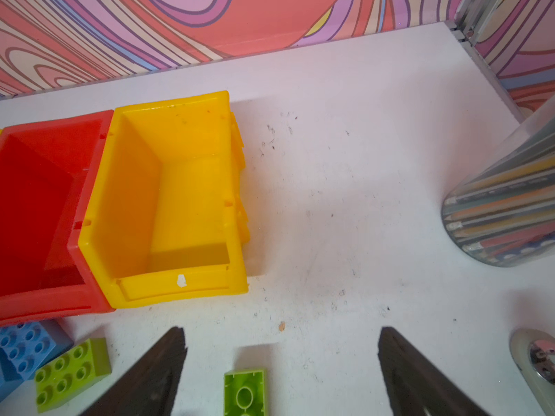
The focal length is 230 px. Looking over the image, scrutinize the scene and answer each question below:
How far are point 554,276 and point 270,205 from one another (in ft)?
0.915

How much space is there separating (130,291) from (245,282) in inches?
3.98

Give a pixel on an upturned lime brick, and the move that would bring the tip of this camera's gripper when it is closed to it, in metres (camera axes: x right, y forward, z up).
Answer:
[244, 390], offset (-0.029, 0.094, -0.087)

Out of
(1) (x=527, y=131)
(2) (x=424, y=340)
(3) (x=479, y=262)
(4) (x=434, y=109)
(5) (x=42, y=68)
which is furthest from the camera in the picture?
(5) (x=42, y=68)

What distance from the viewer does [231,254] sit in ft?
0.635

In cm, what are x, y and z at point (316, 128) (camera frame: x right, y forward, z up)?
(5.3, 31.3, 10.0)

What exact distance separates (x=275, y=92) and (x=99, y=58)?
1.057 feet

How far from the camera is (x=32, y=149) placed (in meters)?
0.271

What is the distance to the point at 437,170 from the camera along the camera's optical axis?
10.63 inches

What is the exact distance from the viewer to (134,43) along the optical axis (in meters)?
0.399

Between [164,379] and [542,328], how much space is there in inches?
11.46

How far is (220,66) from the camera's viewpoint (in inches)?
15.39

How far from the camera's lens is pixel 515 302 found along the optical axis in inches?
8.11

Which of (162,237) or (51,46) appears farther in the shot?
(51,46)

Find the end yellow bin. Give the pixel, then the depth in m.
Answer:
[174, 288], 0.207 m

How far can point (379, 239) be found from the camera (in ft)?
0.792

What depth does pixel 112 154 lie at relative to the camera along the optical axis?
225 millimetres

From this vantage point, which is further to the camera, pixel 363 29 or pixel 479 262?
pixel 363 29

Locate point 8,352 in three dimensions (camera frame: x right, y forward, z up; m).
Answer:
(-0.241, 0.213, -0.121)
